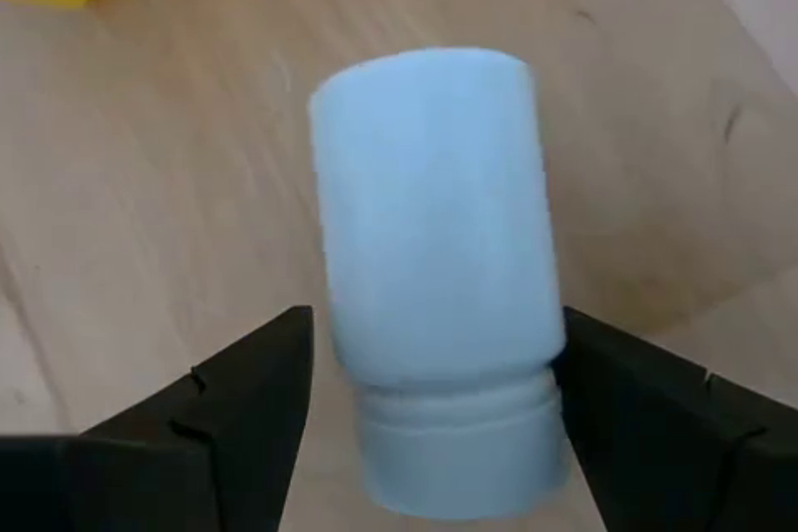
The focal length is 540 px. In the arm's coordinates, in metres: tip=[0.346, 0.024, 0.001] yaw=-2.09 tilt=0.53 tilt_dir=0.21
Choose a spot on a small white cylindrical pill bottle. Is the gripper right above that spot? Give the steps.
Small white cylindrical pill bottle: at (439, 266)
Where the gripper would land: (427, 328)
Offset right in the picture ≈ 0.010 m
Offset up in the picture ≈ 0.014 m
Picture right, in the arm's axes = (cos(yaw), sin(yaw)) = (cos(-2.09), sin(-2.09)) = (-0.496, -0.868)
Picture up, in the arm's axes = (-sin(yaw), cos(yaw)) = (0.868, -0.496)
Move = offset right * picture right + offset up * picture up = 0.010 * (-0.496, -0.868) + 0.014 * (0.868, -0.496) = (0.007, -0.016) m
Target = tip + move = (0.346, 0.024) + (0.007, -0.016) = (0.353, 0.008) m
Distance to move = sqrt(0.007^2 + (-0.016)^2) = 0.017 m
Lined up (within 0.02 m)? 0.017 < 0.02, so yes
